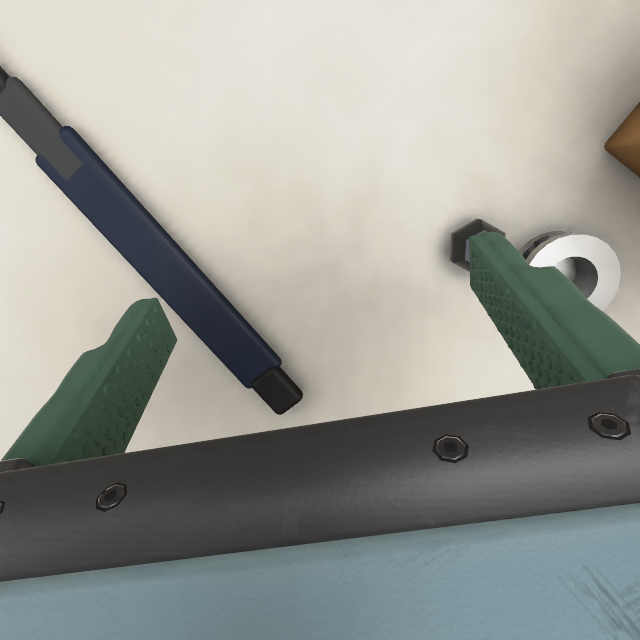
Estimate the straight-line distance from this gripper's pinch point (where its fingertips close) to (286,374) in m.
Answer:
0.121

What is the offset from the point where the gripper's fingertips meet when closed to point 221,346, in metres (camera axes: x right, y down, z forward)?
(-0.057, 0.026, 0.104)

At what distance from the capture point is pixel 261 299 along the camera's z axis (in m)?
0.255

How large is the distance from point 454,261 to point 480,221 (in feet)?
0.078

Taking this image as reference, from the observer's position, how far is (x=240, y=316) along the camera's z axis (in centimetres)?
25.3

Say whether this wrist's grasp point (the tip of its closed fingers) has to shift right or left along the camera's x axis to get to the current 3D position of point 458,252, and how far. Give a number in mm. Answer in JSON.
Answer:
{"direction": "right", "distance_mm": 76}

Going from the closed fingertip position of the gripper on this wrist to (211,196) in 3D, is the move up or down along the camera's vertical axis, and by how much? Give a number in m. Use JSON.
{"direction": "up", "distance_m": 0.060}

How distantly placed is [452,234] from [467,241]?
0.043 ft

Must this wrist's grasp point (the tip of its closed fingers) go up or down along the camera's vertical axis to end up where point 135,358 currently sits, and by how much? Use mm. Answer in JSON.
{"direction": "down", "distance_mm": 22}

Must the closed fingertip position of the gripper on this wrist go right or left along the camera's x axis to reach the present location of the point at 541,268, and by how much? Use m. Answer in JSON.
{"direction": "right", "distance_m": 0.062}

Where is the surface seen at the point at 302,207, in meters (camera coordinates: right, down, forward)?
(-0.010, -0.064, 0.238)

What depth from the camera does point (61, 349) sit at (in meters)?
0.273

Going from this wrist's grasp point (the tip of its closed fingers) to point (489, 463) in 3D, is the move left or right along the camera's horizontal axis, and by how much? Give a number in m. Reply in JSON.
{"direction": "right", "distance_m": 0.025}

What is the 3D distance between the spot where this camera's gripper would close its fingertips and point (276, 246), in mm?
101

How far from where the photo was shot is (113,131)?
9.18 inches

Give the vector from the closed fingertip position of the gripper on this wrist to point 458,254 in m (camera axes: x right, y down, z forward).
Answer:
(0.076, -0.024, 0.070)

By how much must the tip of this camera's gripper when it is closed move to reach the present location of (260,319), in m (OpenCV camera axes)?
(-0.034, 0.010, 0.106)

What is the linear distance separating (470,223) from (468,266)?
0.023 meters

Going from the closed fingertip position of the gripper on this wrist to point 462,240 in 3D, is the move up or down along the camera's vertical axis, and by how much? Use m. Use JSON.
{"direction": "up", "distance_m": 0.031}

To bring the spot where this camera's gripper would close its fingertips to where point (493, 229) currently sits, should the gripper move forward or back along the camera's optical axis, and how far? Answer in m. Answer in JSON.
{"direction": "forward", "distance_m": 0.066}
